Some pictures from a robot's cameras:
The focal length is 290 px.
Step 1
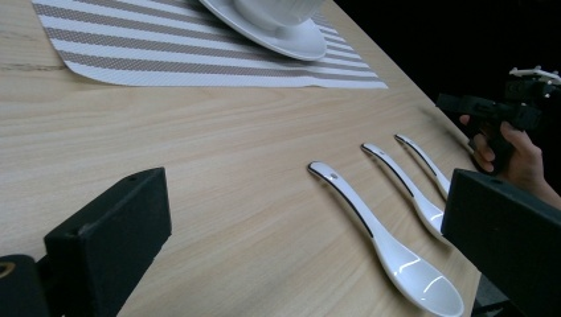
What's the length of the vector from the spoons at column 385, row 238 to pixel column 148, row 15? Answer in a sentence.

From the spoons at column 385, row 238 to pixel column 148, row 15 it is 0.253 m.

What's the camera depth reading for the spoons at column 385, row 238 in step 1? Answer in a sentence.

Measured from the camera, the spoons at column 385, row 238 in step 1 is 0.199 m away.

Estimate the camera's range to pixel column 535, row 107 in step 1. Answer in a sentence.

The camera is separated from pixel column 535, row 107 in step 1 by 0.409 m.

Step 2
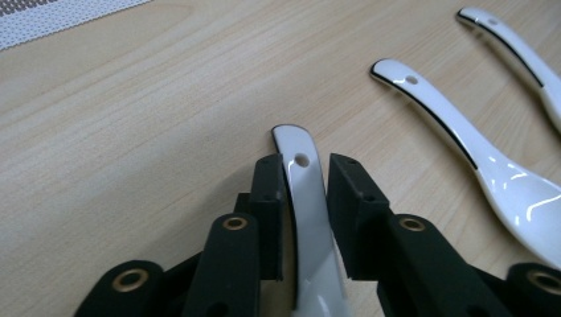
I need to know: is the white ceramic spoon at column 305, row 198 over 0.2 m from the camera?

No

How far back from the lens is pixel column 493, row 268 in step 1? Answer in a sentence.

Along the camera's viewing axis, pixel column 493, row 268 in step 1 is 0.075 m out.

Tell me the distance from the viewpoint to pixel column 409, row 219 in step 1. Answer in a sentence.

The distance from the camera to pixel column 409, row 219 in step 1 is 0.254 m.

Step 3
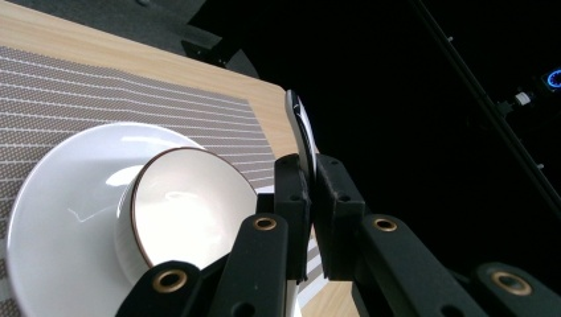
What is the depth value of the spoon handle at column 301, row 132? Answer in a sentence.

The camera is separated from the spoon handle at column 301, row 132 by 0.095 m.

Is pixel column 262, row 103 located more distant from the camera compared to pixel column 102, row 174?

Yes

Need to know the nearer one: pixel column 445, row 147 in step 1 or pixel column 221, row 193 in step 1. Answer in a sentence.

In the comparison between pixel column 445, row 147 in step 1 and pixel column 221, row 193 in step 1, the closer to the camera is pixel column 221, row 193 in step 1.

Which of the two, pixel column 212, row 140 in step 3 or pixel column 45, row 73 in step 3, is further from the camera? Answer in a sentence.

Depth comparison of pixel column 212, row 140 in step 3 and pixel column 45, row 73 in step 3: the farther is pixel column 212, row 140 in step 3.

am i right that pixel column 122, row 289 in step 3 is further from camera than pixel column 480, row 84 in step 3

No

